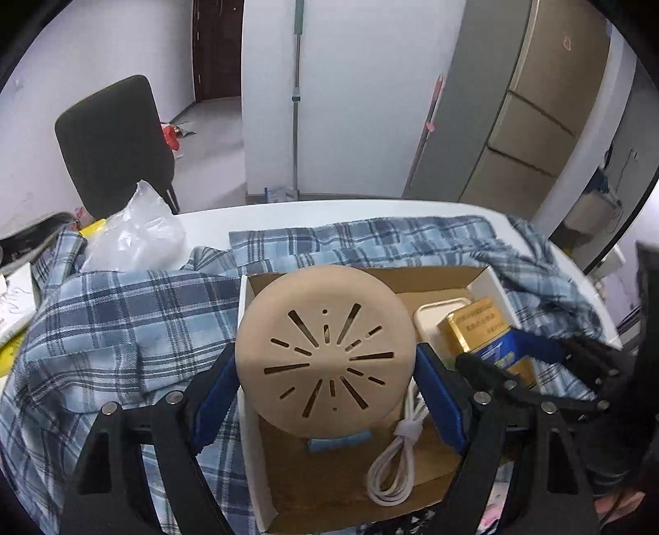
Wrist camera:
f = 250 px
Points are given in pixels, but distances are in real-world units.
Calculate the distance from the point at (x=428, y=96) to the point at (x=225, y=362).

134.6 cm.

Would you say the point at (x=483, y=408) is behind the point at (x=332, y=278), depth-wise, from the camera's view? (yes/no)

No.

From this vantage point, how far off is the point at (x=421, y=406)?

16.9 cm.

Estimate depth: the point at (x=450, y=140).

93.6 cm.

